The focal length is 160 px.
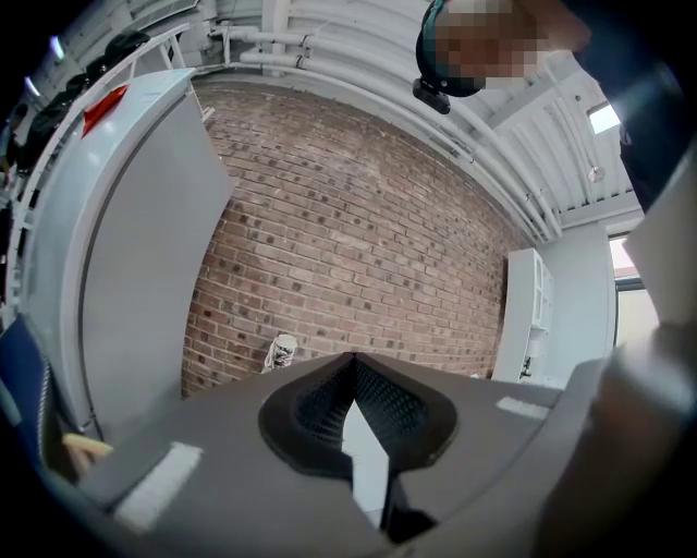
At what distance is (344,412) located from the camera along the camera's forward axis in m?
0.091

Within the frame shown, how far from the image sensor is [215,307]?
1.955 ft

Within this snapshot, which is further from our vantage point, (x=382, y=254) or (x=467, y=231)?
(x=467, y=231)

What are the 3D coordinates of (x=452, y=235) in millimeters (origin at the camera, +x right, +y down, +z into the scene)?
(699, -274, 1008)

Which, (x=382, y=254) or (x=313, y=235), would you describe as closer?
(x=313, y=235)

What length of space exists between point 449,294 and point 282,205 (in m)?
1.080

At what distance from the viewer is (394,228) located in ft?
2.864

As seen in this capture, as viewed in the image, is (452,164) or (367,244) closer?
(367,244)

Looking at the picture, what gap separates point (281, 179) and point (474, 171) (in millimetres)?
1585

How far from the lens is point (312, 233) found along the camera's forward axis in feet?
2.439

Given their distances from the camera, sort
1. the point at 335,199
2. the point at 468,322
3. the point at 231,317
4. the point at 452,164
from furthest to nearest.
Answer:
1. the point at 452,164
2. the point at 468,322
3. the point at 335,199
4. the point at 231,317

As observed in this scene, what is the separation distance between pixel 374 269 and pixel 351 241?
18.1cm

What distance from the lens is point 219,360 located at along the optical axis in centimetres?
57.7

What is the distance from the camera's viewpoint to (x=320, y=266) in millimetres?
744

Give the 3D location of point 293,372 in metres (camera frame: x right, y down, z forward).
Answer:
(-0.031, 0.053, 0.081)

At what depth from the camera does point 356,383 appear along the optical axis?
98mm

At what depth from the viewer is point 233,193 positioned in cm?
64.8

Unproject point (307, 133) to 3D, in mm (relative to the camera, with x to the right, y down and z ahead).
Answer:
(-250, -839, 775)

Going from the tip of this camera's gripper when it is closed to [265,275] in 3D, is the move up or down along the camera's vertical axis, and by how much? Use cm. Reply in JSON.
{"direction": "up", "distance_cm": 5.7}

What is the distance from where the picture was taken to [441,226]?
98.5cm

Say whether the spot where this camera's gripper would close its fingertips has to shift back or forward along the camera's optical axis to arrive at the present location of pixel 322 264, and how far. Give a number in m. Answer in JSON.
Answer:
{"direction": "forward", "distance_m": 0.638}

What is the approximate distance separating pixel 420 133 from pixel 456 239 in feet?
2.926

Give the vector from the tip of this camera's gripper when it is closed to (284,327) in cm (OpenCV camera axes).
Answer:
(-29.5, 17.3, 56.8)

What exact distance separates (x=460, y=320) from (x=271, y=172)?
4.690 ft

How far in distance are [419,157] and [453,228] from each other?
576 millimetres

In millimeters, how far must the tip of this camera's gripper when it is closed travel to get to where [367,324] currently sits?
705

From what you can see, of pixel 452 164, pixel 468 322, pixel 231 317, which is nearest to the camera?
pixel 231 317
